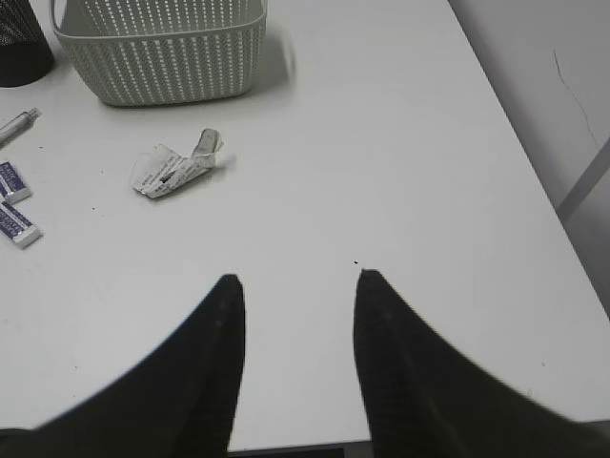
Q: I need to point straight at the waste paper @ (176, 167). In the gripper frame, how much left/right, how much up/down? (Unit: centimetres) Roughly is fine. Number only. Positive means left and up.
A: (+11, -7)
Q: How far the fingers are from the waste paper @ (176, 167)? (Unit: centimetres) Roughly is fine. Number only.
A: 34
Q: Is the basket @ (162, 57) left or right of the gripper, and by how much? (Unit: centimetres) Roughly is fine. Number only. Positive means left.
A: +13
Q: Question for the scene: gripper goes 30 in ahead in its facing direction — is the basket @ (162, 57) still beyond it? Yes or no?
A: no
